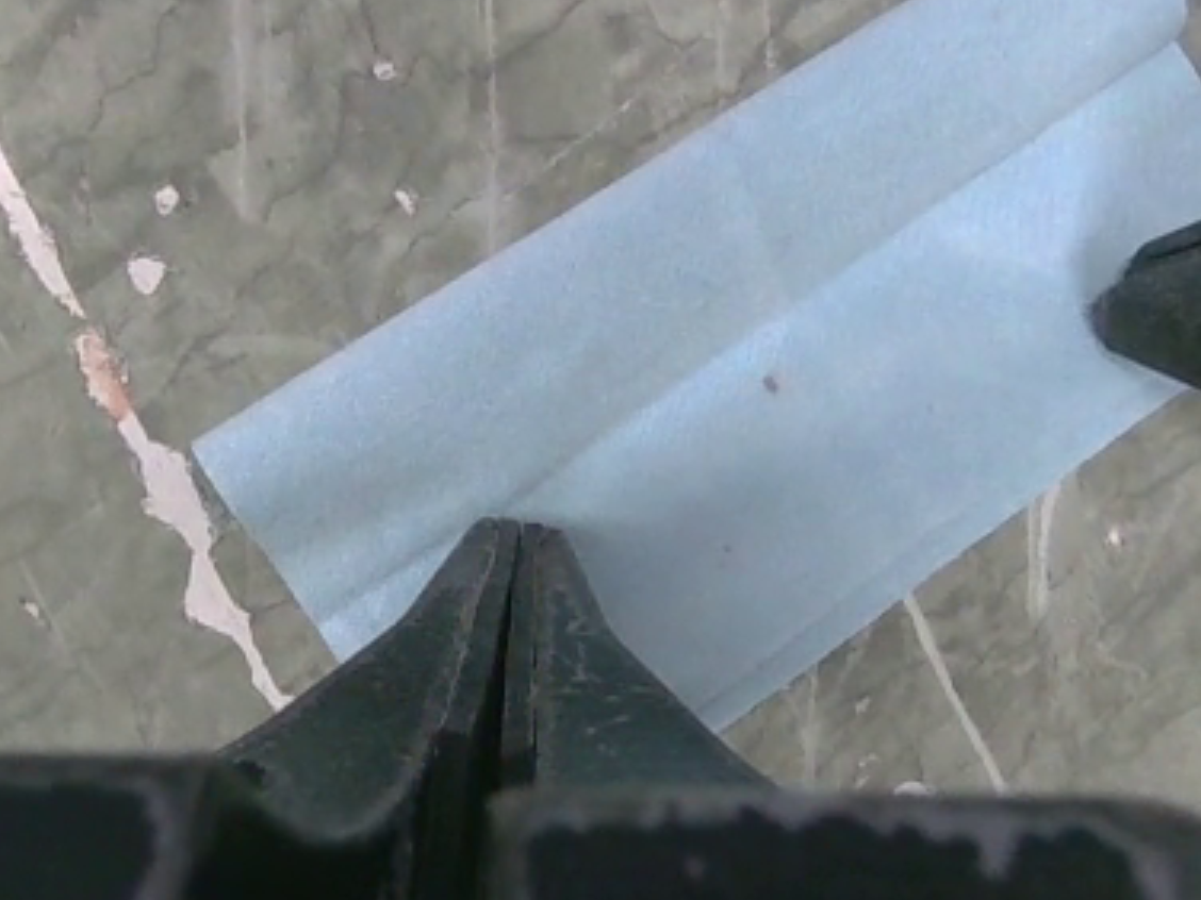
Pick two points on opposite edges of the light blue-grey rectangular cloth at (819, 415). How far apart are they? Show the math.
Actual size ≈ 6.7 cm
Edges: (659, 157), (922, 580)
Size in the image = √((922 − 659)² + (580 − 157)²) = 498 px
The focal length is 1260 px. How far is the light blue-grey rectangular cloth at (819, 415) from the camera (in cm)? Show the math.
Distance from the camera = focal length × actual size ÷ size in the image = 1260 × 6.7 ÷ 498 = 17.0 cm
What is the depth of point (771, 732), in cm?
16.6
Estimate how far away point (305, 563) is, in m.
0.149
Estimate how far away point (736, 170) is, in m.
0.157
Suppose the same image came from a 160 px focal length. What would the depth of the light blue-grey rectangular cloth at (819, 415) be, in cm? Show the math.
Distance from the camera = focal length × actual size ÷ size in the image = 160 × 6.7 ÷ 498 = 2.2 cm
